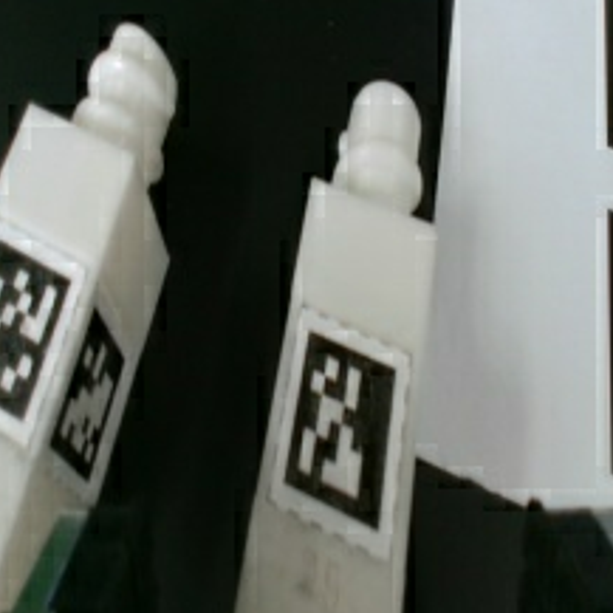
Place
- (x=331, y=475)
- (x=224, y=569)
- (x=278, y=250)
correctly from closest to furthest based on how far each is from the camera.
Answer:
(x=331, y=475), (x=224, y=569), (x=278, y=250)

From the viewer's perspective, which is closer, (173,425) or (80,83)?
(173,425)

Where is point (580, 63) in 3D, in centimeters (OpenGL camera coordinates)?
(9.5, 4.7, -15.5)

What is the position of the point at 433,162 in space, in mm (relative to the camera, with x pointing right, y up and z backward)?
(41, 26, -145)

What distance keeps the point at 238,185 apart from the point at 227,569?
6.6cm

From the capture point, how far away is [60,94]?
6.01 inches

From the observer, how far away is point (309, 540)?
0.088m

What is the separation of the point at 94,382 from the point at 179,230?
0.040 m

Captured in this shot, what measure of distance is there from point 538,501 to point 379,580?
57mm

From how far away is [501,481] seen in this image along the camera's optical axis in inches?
4.72

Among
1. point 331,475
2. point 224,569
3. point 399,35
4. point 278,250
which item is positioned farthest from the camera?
point 399,35

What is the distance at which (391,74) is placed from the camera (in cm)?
15.3

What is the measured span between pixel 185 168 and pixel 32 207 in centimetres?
4.8

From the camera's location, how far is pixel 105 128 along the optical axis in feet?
0.385

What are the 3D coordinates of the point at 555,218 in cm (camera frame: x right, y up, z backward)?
(7.8, 1.5, -14.0)

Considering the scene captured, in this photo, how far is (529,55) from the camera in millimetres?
156

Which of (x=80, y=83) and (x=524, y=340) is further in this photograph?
(x=80, y=83)

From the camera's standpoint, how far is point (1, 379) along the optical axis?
0.315ft

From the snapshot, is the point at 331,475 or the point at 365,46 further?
the point at 365,46

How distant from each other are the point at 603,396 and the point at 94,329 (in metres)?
0.135

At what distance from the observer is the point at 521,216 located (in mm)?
140

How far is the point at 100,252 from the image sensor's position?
0.103m

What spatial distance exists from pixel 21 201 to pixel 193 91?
0.199ft
